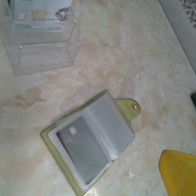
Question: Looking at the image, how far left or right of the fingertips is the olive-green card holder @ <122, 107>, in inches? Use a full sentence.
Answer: Centering the tool tip on the olive-green card holder @ <122, 107> calls for a sideways translation of 3.5 in to the right.

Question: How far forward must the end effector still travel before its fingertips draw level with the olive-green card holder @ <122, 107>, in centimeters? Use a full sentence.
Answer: For the fingertips to be even with the olive-green card holder @ <122, 107>, the arm must advance 21.2 cm.

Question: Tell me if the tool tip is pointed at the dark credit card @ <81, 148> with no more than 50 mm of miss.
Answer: No

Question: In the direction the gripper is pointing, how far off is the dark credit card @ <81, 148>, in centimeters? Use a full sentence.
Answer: Along the tool axis, the dark credit card @ <81, 148> sits beyond the tool tip by 11.4 cm.

